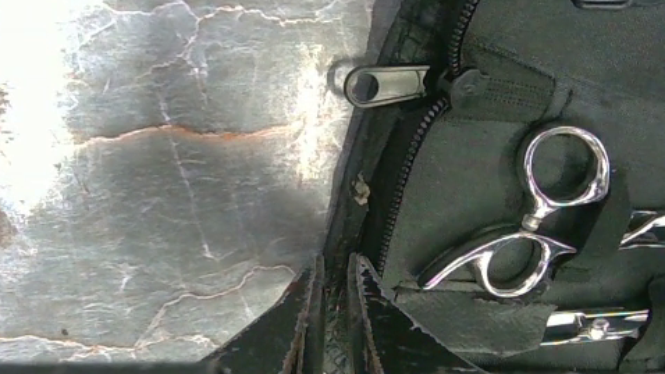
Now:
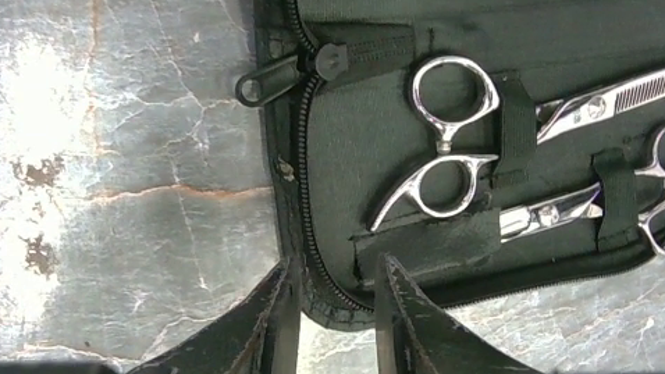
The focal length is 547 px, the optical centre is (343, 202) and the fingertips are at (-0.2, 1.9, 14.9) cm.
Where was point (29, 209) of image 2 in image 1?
out of view
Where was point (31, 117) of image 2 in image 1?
out of view
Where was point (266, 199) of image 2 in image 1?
[285, 143]
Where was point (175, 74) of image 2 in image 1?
out of view
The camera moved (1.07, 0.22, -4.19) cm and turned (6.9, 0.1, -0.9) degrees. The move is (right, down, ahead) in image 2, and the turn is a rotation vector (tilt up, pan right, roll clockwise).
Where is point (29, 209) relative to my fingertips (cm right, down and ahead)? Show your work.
In image 1: out of view, so can't triangulate
Depth ≈ 15.8 cm
Right of the camera = (x - centre x) · depth / focal length = (29 - 343) · 15.8 / 547 = -9.1 cm
Down from the camera = (y - centre y) · depth / focal length = (209 - 202) · 15.8 / 547 = 0.2 cm
From the fingertips = (right, down, depth) - fingertips = (-9.1, 0.2, 15.8) - (-0.2, 1.9, 14.9) = (-8.9, -1.7, 0.9) cm
Between the fingers? no
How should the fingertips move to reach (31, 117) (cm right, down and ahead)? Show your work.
In image 1: out of view, so can't triangulate
Depth ≈ 15.2 cm
Right of the camera = (x - centre x) · depth / focal length = (31 - 343) · 15.2 / 547 = -8.7 cm
Down from the camera = (y - centre y) · depth / focal length = (117 - 202) · 15.2 / 547 = -2.4 cm
From the fingertips = (right, down, depth) - fingertips = (-8.7, -2.4, 15.2) - (-0.2, 1.9, 14.9) = (-8.5, -4.3, 0.3) cm
Between the fingers? no
